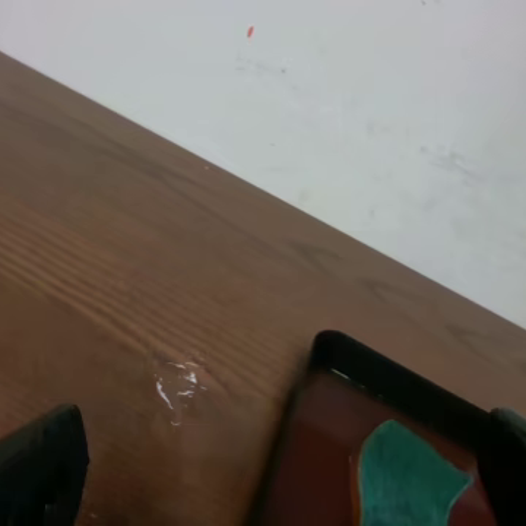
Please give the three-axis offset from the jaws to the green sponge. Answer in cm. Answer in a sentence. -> The hand-frame displacement from the fingertips to the green sponge is 8 cm to the right, 17 cm down and 13 cm forward.
